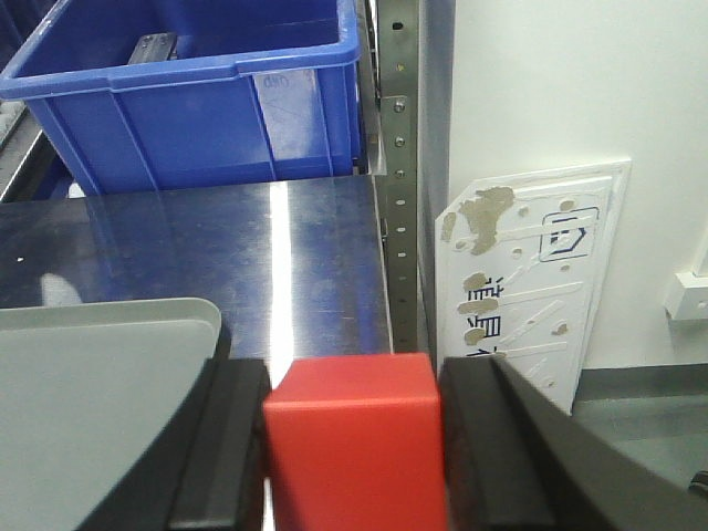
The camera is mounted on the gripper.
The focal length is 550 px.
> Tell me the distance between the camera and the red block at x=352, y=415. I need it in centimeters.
9.8 centimeters
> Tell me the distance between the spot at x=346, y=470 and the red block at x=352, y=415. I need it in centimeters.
1.2 centimeters
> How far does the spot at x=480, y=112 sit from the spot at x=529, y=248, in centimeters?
25.6 centimeters
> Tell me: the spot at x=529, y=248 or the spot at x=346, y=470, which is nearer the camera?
The spot at x=346, y=470
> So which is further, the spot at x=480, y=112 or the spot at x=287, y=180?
The spot at x=480, y=112
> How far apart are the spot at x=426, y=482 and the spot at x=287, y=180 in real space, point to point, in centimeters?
50.5 centimeters
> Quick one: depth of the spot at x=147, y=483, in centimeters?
7.8 centimeters
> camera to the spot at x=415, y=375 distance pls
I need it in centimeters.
11.1 centimeters
